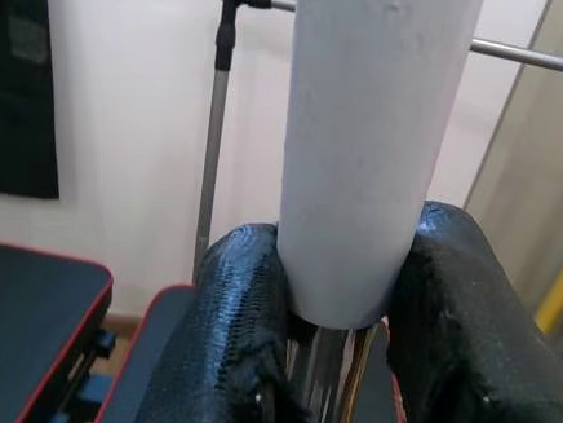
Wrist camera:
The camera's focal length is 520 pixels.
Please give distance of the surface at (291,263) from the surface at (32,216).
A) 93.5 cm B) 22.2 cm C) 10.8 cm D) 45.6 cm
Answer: A)
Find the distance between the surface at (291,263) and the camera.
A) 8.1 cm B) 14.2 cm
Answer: A)
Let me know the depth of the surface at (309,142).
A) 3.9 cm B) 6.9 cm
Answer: B)
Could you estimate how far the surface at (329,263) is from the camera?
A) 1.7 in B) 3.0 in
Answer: B)
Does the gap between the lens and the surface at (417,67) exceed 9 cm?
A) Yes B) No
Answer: B)
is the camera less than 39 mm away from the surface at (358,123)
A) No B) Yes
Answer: A)
